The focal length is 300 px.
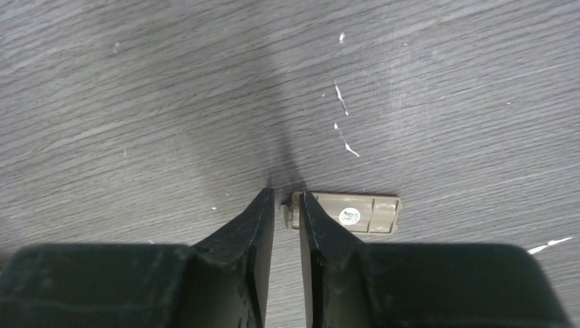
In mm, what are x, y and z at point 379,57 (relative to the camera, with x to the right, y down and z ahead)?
(37, -45, 124)

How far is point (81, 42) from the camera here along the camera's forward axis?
0.12m

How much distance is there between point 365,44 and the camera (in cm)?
12.2

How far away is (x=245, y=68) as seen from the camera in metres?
0.13

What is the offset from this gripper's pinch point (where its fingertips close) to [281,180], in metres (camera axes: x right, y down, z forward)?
(-0.002, -0.009, 0.000)

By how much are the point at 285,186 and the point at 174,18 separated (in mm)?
89

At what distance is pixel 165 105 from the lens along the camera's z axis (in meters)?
0.13

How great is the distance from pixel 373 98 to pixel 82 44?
126mm

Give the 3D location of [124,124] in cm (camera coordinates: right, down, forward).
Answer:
(-7.8, -1.9, 13.7)

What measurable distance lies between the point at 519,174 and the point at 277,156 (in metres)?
0.12

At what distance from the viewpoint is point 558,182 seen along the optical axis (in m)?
0.15

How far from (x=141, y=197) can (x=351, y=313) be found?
14.4 cm

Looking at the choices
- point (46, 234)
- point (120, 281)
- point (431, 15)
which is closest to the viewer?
point (120, 281)

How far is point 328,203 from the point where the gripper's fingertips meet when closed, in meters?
0.02

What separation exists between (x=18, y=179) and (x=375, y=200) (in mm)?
183

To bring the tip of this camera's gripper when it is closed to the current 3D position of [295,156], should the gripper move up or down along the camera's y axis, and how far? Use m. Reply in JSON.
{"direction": "up", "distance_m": 0.021}

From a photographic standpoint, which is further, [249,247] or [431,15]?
[431,15]

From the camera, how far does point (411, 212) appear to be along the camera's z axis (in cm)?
15.8

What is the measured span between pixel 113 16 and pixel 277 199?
0.11 metres

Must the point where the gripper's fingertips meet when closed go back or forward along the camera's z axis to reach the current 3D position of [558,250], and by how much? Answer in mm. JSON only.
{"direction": "forward", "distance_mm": 19}

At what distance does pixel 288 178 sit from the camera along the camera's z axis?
5.87 inches

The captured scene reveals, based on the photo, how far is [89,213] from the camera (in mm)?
159

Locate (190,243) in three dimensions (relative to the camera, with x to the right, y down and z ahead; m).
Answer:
(-0.057, 0.045, 0.167)

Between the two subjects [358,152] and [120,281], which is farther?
[358,152]

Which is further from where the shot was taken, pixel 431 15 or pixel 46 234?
pixel 46 234

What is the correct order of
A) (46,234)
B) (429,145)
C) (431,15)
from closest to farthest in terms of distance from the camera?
(431,15)
(429,145)
(46,234)

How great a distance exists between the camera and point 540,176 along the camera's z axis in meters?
0.15
